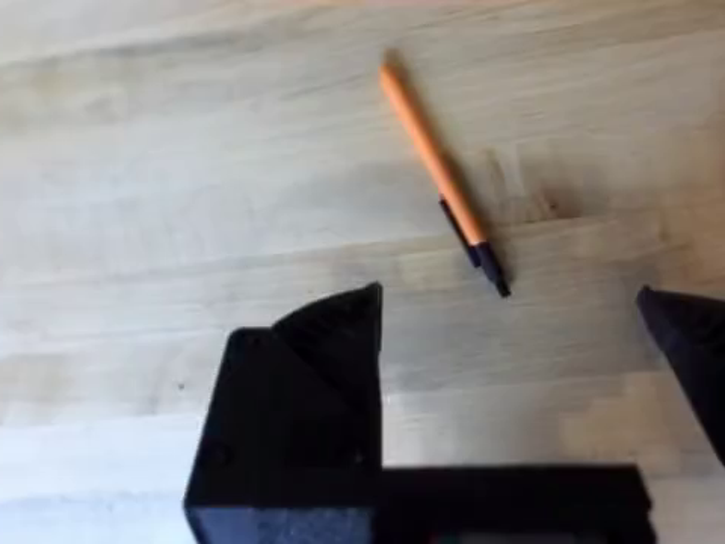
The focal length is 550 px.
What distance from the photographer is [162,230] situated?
338 millimetres

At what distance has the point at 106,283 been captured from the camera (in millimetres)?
342

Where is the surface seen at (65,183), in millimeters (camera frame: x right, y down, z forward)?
(-181, -54, 345)

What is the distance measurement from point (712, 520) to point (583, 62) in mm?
270

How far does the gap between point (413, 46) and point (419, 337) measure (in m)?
0.170

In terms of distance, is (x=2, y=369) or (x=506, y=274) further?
(x=2, y=369)

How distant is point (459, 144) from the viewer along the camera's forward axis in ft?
1.044

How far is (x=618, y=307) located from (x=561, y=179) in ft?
0.263

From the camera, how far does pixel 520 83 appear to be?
1.029 feet

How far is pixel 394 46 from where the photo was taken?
0.323 meters

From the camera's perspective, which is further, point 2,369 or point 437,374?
point 2,369

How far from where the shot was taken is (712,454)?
303mm

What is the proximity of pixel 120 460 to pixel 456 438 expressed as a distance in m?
0.205

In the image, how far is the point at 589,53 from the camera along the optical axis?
0.309m

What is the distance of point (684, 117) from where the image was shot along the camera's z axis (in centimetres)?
30.2

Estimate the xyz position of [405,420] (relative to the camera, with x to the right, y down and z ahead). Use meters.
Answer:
(0.025, 0.087, 0.320)

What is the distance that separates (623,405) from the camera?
1.008ft

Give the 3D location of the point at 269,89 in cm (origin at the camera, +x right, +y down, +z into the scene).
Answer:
(-5.5, -10.8, 33.1)

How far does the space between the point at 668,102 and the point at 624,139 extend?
0.104ft

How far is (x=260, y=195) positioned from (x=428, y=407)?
0.523ft

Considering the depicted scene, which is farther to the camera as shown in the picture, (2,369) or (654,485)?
(2,369)
